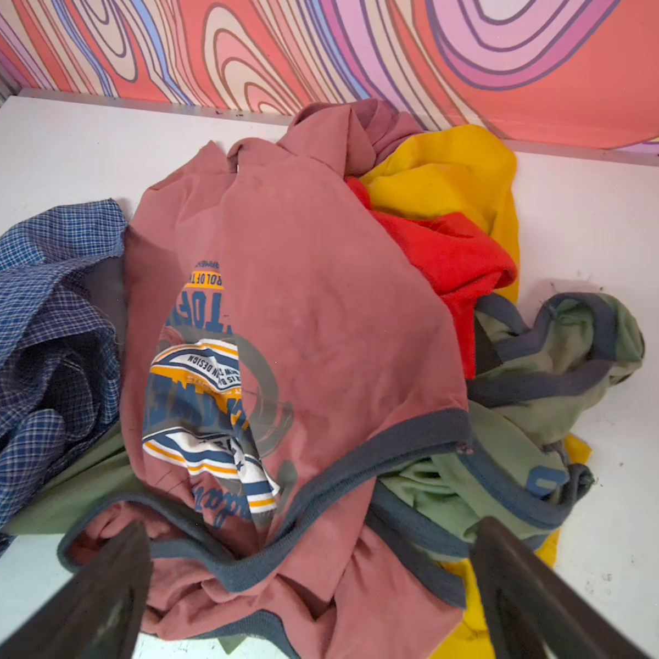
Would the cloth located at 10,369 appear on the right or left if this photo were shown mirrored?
right
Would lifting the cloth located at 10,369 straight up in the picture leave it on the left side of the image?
yes
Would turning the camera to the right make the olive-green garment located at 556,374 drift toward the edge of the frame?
no
